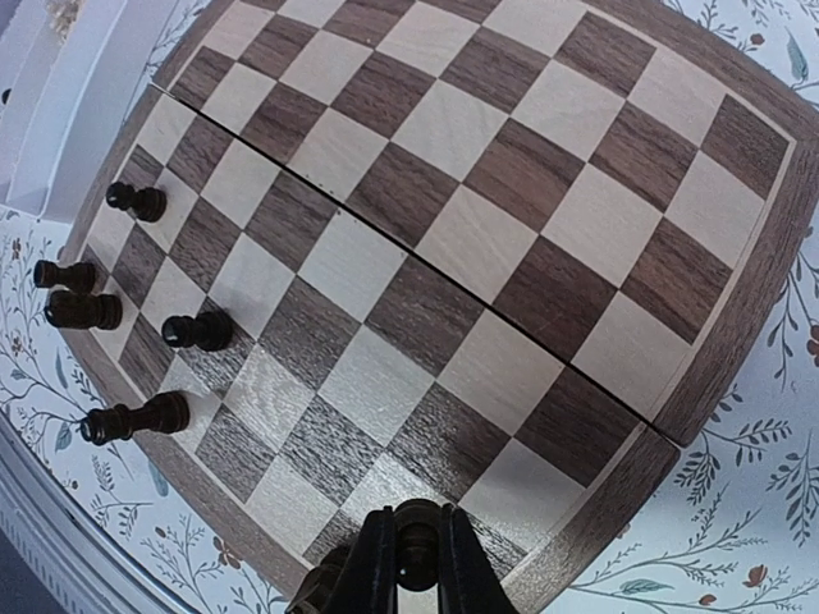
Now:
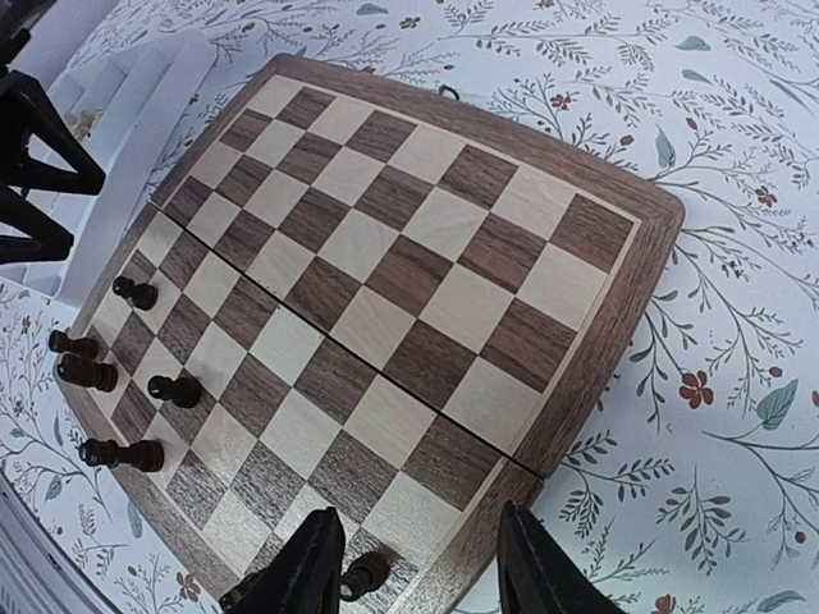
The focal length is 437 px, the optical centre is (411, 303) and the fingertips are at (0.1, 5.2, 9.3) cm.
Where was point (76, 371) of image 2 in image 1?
[69, 313]
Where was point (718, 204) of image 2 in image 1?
out of view
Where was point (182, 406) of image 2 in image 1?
[209, 349]
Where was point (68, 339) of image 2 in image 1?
[58, 269]
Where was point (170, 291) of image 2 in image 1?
[183, 194]
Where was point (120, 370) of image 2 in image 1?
[125, 301]
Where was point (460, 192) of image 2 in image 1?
[585, 70]
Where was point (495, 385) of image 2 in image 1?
[638, 331]
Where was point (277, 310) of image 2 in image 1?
[336, 216]
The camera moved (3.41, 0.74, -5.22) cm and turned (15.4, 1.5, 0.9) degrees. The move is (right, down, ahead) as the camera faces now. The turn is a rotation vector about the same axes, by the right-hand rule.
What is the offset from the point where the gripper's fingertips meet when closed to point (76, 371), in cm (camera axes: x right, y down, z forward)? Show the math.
Same point in image 1: (69, 313)
Lens distortion: too large to triangulate
Depth ≈ 18.8 cm
Right of the camera ≈ -18.3 cm
Down from the camera ≈ 3.7 cm
Offset = (right, down, depth) − fingertips = (-18.3, 3.7, 18.8) − (0.1, 5.2, 9.3) = (-18.4, -1.5, 9.5) cm
Would closing now pinch that exact spot? no
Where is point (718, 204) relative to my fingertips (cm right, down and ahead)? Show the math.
Same point in image 1: out of view, so can't triangulate
Depth ≈ 19.6 cm
Right of the camera ≈ 17.0 cm
Down from the camera ≈ -5.5 cm
Offset = (right, down, depth) − fingertips = (17.0, -5.5, 19.6) − (0.1, 5.2, 9.3) = (16.9, -10.7, 10.3) cm
Would closing now pinch that exact spot? no
